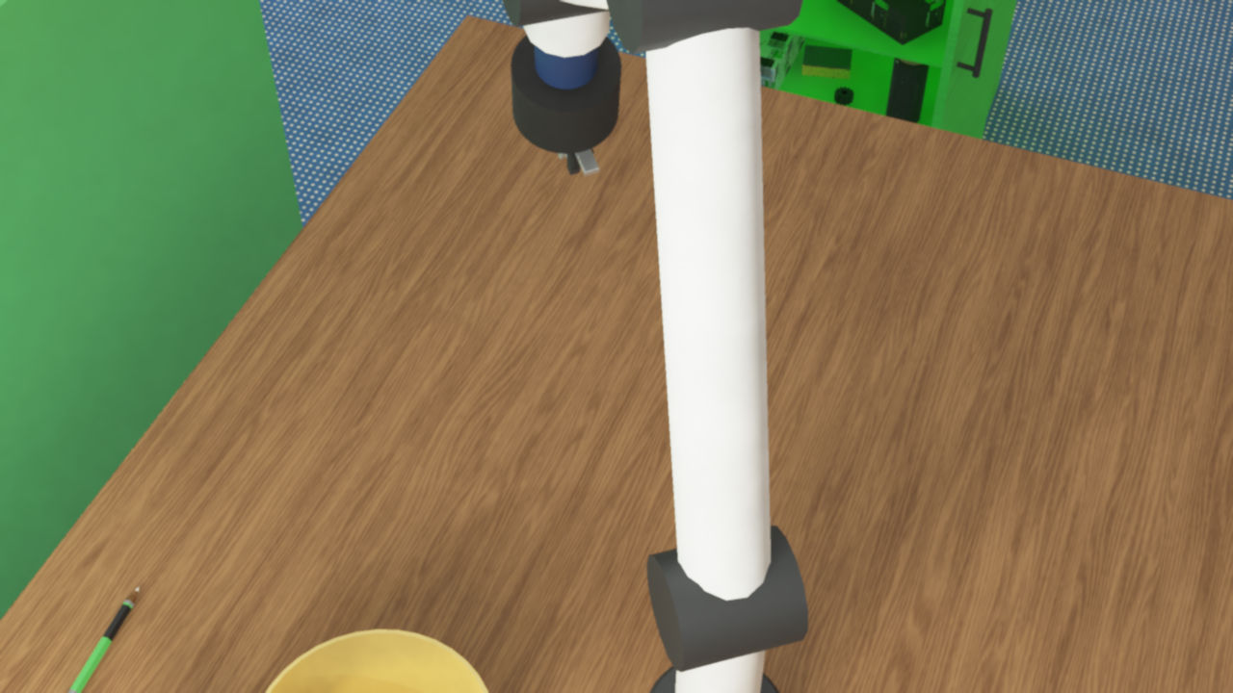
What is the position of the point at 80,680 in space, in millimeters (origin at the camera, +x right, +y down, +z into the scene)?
(-411, 256, 1248)

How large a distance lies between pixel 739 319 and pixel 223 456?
639mm

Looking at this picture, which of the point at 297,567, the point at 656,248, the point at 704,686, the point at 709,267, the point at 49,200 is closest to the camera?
the point at 709,267

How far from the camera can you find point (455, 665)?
1172 mm

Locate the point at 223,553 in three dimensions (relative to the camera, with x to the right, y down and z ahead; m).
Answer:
(-0.323, 0.171, 1.339)

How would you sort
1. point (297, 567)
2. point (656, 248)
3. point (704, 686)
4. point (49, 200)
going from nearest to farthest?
point (704, 686), point (297, 567), point (656, 248), point (49, 200)

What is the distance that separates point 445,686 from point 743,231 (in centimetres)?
47.9

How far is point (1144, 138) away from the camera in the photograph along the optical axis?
2.855m

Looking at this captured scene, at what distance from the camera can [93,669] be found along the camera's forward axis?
4.129 feet

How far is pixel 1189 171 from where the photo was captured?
2794 millimetres

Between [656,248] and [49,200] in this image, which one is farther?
[49,200]

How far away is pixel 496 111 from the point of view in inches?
68.10

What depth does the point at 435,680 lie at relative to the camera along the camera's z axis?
120.7 centimetres

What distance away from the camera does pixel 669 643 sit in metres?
1.085

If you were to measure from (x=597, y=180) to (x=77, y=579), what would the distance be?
2.114ft

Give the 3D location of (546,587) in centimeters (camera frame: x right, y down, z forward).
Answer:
(-5.7, 19.5, 131.7)

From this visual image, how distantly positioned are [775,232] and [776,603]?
0.616 metres

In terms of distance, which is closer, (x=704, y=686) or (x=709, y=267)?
(x=709, y=267)

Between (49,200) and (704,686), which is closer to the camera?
(704,686)

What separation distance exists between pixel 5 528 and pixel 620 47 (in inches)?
63.62

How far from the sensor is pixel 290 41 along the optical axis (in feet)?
9.987

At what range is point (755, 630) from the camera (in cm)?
105.7

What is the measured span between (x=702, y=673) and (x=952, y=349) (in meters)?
0.510
